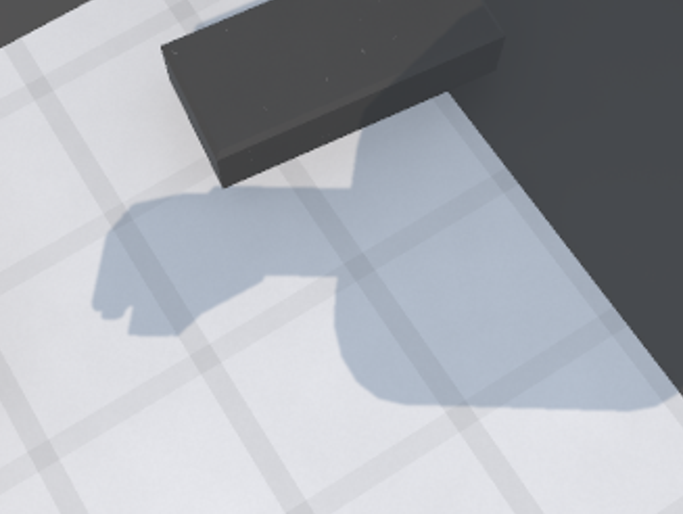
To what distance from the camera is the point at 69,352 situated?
0.209 m

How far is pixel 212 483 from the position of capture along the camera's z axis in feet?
0.656

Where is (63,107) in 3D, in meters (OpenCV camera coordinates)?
(-0.064, -0.034, 0.230)

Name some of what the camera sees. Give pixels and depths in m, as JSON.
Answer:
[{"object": "block", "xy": [333, 57], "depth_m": 0.217}]

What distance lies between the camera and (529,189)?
0.740ft

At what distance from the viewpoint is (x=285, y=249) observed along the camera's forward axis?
21.9cm

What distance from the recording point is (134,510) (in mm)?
198

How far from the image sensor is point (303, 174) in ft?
0.738

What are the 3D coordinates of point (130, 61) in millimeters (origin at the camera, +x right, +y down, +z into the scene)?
(-49, -46, 235)

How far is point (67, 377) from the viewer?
20.7cm

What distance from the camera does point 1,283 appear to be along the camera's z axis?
215 mm

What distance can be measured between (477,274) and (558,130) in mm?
40
